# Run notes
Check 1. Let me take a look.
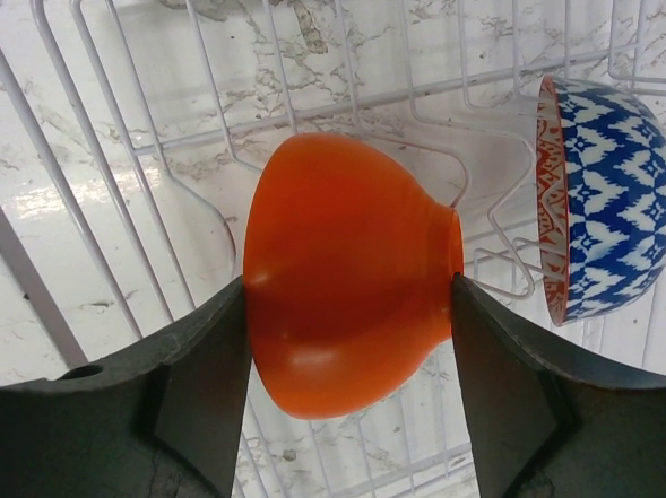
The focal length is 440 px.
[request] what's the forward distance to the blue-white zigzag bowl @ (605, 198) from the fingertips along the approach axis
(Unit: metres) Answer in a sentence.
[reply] The forward distance from the fingertips along the approach axis to the blue-white zigzag bowl @ (605, 198) is 0.027m.
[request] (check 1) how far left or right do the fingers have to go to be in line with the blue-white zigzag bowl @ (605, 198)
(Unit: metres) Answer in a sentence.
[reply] For the fingers to line up with the blue-white zigzag bowl @ (605, 198), the hand should shift 0.089m to the right.
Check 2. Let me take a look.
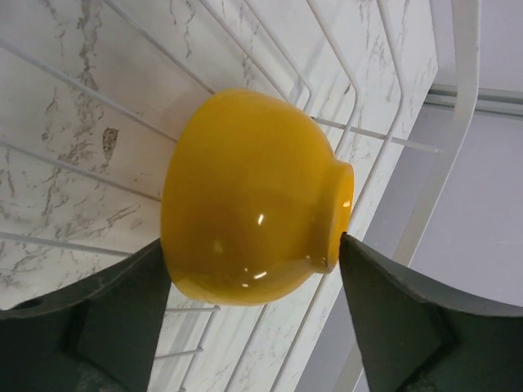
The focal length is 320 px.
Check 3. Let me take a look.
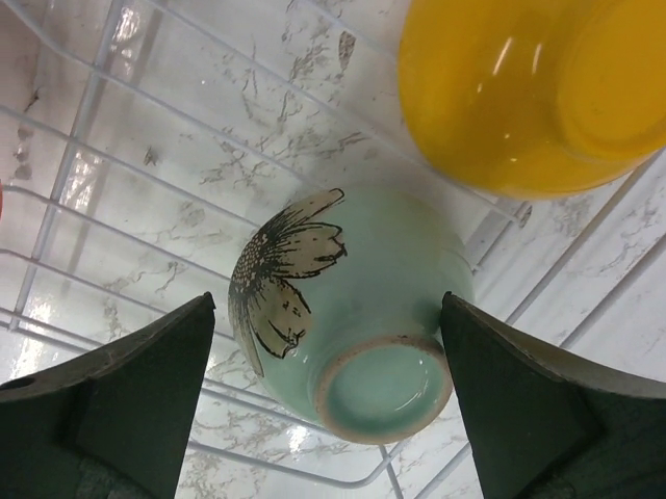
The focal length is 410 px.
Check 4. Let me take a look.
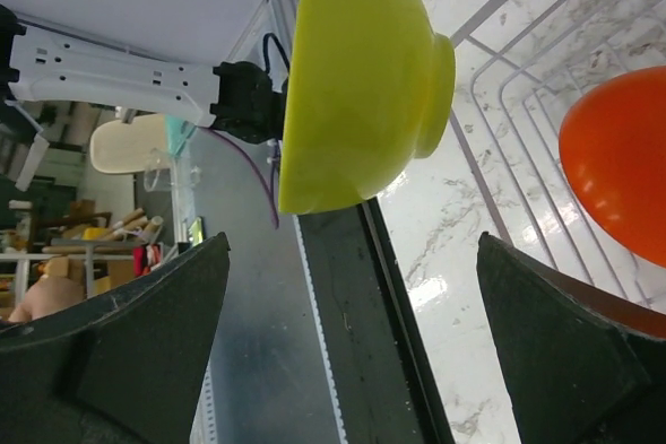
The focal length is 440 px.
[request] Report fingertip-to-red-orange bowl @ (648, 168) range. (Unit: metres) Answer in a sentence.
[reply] The Euclidean distance from the gripper fingertips to the red-orange bowl @ (648, 168) is 0.138m.
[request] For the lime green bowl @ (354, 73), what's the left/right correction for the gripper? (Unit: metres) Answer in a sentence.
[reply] Measured sideways from the fingers, the position of the lime green bowl @ (354, 73) is 0.001m to the right.
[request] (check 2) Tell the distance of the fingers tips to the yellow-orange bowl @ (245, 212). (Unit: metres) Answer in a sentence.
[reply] The yellow-orange bowl @ (245, 212) lies roughly 0.040m from the fingertips.
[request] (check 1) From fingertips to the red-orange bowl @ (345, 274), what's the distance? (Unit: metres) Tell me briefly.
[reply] Distance from the fingertips to the red-orange bowl @ (345, 274): 0.018m.
